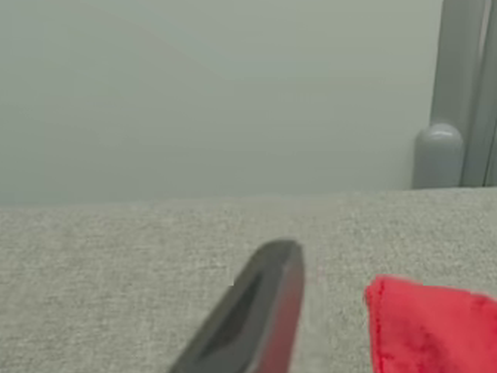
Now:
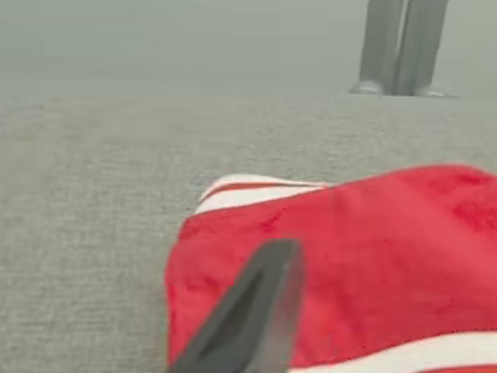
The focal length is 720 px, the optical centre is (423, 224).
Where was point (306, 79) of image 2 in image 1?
[365, 125]
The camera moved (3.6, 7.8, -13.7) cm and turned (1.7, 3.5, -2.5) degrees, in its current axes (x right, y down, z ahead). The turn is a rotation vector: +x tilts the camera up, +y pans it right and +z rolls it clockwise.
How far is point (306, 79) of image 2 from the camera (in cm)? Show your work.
Same point in image 1: (365, 125)
Lens distortion: small
Corrected for the turn = (365, 125) rotated by (-1.7, -3.5, 2.5) degrees = (325, 143)
Parallax in y = 143 - 79 = 64 px
Pixels from centre = 143 - 224 = -81 px
Depth = (focal length * move down - pixels from centre * move ahead) / parallax = (720 * 7.8 - (-81) * (-13.7)) / 64 = (5616 - 1109.7) / 64 = 4506.3 / 64 = 70.4 cm
